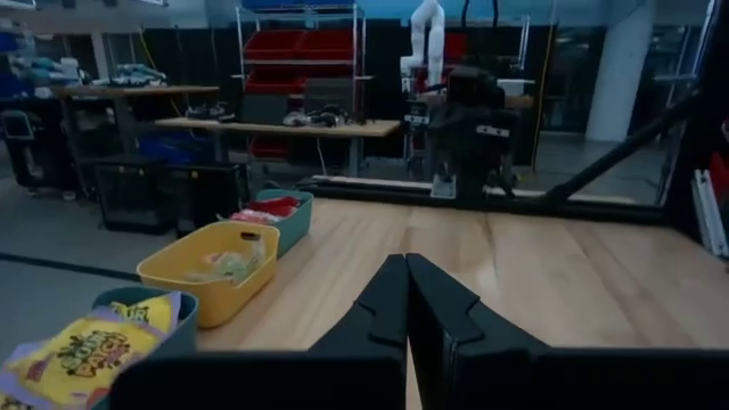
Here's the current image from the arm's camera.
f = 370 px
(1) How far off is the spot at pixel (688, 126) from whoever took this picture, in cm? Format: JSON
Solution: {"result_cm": 62.2}
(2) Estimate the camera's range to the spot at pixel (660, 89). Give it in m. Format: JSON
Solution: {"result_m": 4.527}
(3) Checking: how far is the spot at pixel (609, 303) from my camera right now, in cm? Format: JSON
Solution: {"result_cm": 43.0}
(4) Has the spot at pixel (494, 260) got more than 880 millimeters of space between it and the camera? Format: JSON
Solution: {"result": false}
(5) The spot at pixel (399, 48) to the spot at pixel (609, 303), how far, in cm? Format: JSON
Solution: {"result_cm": 341.1}
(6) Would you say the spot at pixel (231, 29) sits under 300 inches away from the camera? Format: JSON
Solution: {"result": true}
